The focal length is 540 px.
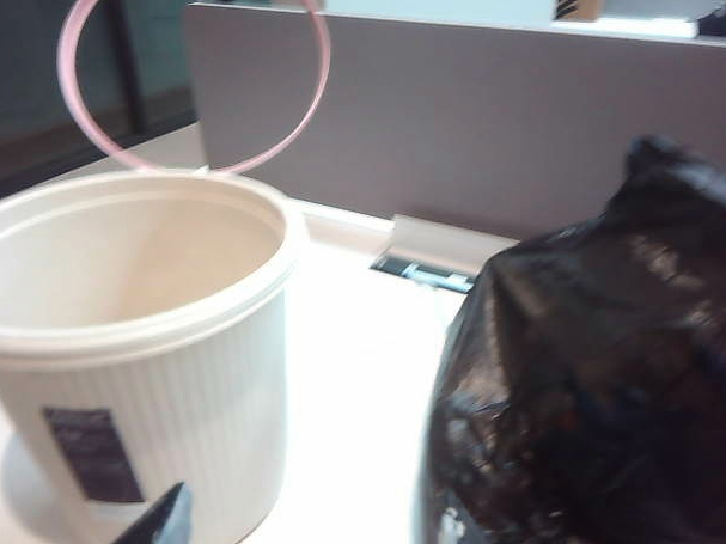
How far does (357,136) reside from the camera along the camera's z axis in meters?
0.89

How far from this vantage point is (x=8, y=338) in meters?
0.28

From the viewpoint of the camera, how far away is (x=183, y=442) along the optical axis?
0.36 meters

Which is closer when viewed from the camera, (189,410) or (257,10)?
(189,410)

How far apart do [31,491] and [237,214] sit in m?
0.32

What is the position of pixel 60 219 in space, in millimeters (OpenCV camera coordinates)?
(-242, -42, 437)

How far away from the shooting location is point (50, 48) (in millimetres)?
3029

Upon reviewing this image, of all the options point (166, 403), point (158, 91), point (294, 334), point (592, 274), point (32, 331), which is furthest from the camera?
point (158, 91)

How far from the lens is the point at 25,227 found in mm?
416

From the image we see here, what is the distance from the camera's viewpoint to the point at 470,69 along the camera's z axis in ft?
2.48

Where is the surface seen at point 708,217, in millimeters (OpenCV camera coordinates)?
(205, -33, 324)

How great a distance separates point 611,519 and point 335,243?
0.64 m

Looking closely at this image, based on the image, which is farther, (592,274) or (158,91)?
(158,91)

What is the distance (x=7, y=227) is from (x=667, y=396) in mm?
471

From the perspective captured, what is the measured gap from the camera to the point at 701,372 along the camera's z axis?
0.33 meters

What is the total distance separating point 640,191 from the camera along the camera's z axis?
35.5cm

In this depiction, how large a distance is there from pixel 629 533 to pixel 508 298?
0.633 feet
